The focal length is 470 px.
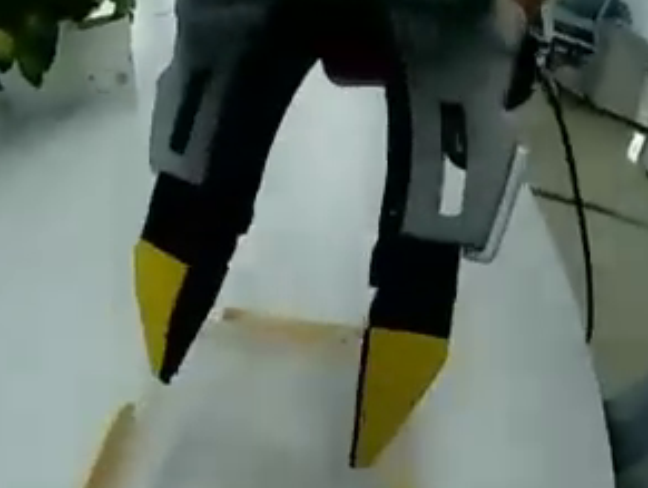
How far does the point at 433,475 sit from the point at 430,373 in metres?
0.138

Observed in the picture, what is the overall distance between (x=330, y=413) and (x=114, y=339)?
0.142m

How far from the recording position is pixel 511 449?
0.236 m

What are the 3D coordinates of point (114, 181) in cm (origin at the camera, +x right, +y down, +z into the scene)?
(-18.9, -6.4, 40.8)

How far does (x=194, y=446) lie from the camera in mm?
222

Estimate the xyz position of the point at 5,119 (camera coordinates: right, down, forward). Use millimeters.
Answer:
(-432, -207, 552)

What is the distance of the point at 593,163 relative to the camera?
2495 millimetres

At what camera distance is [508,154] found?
0.108 meters

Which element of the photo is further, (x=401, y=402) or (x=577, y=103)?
(x=577, y=103)

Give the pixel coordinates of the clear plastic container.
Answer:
(254, 473)

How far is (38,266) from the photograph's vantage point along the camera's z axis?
319 millimetres

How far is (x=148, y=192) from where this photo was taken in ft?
1.291

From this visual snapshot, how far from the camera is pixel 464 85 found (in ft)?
0.356

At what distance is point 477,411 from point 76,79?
55.9cm

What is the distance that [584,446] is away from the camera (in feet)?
0.788

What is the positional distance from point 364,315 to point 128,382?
15.2cm

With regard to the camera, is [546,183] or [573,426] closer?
[573,426]

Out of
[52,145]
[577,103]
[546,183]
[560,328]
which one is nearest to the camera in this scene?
[560,328]
